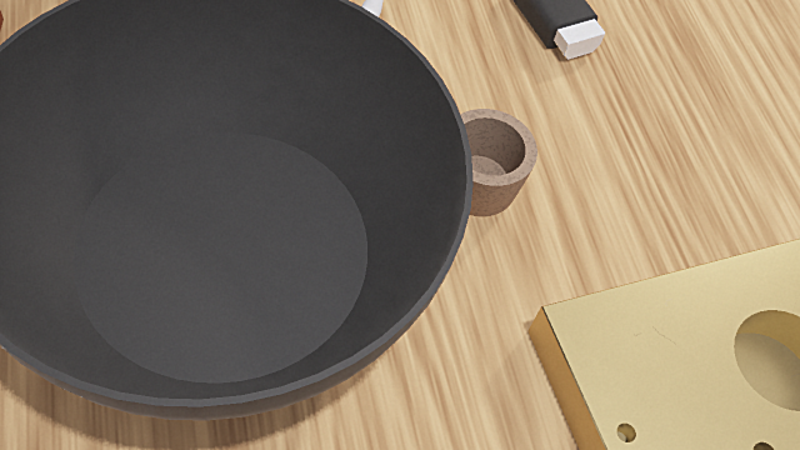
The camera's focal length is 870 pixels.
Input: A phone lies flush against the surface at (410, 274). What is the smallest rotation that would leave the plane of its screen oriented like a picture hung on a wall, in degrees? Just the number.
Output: 31
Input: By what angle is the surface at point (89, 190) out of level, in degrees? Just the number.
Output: 48
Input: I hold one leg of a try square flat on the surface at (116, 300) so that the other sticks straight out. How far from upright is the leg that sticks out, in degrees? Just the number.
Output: 0
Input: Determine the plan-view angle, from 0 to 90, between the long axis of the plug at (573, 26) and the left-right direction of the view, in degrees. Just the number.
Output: 65
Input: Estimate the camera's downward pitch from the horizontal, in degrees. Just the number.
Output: 57
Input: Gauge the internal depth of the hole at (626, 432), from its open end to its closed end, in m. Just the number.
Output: 0.008
